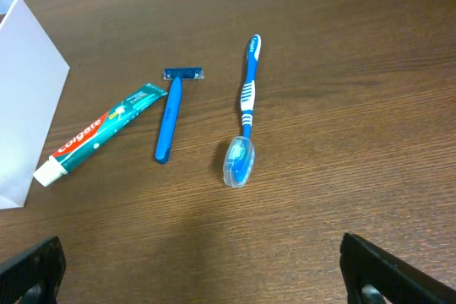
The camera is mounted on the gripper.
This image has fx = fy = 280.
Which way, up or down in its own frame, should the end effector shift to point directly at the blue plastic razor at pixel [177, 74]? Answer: To aim directly at the blue plastic razor at pixel [177, 74], the end effector must shift, in its own frame, up.
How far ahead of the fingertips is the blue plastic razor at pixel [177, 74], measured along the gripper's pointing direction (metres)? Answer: Approx. 0.229 m.
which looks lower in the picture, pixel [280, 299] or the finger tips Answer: In the picture, pixel [280, 299] appears lower than the finger tips.
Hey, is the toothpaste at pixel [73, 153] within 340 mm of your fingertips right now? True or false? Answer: True.
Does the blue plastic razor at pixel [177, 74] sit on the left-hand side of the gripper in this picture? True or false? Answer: True.
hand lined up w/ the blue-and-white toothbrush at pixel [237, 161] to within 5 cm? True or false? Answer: True.
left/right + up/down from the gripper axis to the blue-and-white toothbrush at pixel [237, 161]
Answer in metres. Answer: It's 0.031 m to the right and 0.022 m down in the gripper's frame.
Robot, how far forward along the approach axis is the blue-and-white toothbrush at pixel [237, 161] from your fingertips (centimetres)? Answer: About 11.3 cm, forward only.
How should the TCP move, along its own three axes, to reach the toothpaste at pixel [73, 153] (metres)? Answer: Measured from the fingertips in the tool frame, the toothpaste at pixel [73, 153] lies 0.110 m to the left, 0.032 m down and 0.148 m forward.
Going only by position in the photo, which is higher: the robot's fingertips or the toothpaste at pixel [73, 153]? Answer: In the photo, the toothpaste at pixel [73, 153] appears higher than the robot's fingertips.
